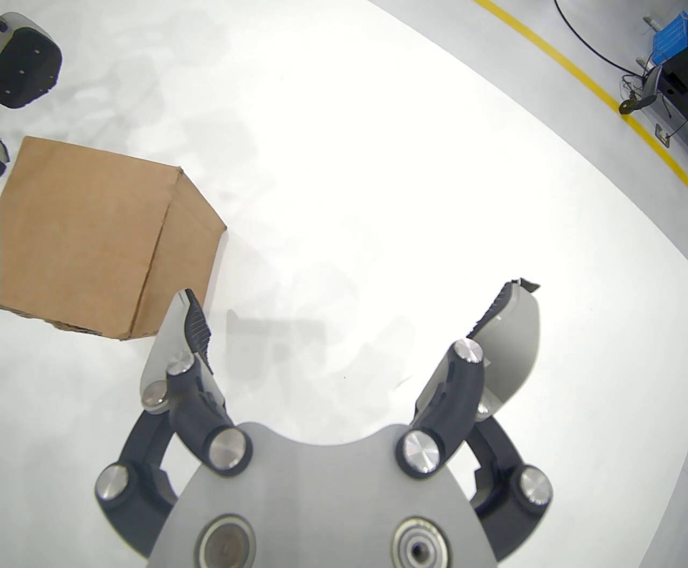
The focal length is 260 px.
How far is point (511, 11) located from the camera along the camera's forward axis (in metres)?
1.221

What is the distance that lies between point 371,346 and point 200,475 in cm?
15.8

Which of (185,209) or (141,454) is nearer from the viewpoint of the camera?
(141,454)

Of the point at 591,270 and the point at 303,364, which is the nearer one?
the point at 303,364

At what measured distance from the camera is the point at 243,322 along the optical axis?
0.632 feet

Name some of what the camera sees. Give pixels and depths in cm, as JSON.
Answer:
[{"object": "carton", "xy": [102, 237], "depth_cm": 11.1}]

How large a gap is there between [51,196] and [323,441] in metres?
0.214

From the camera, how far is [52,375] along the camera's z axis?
17.2 cm

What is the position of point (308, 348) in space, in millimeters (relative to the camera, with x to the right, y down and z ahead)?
(-16, 55, 196)

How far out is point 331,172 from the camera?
215 millimetres

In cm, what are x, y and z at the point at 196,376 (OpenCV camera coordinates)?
(-4.0, 3.0, 7.8)

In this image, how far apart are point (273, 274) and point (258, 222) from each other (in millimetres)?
42

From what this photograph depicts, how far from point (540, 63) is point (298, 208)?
5.912 ft

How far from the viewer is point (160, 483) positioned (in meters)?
0.071

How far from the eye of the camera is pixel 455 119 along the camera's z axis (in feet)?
0.772

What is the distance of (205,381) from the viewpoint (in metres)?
0.079

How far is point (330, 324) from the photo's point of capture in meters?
0.200

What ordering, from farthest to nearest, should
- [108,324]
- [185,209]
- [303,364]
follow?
[303,364] → [185,209] → [108,324]
